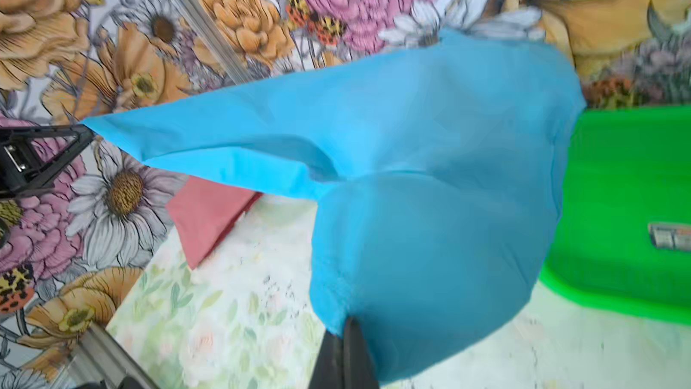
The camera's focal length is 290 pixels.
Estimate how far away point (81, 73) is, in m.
0.617
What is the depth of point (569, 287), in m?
0.330
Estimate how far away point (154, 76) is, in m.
0.734
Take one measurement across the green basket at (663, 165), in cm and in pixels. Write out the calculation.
Real size ≈ 26.4 cm
Edge pixels: (651, 108), (651, 317)
Size in pixels = 317 - 108 = 209 px
